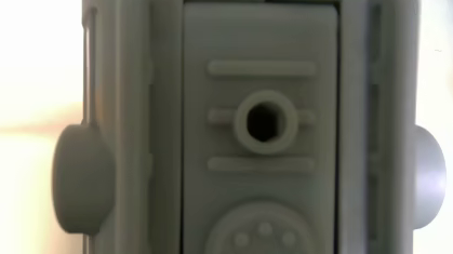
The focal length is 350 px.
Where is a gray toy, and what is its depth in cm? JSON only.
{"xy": [252, 164], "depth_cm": 5.8}
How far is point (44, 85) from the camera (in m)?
0.163
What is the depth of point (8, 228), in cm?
14.1
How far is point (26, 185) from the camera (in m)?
0.147
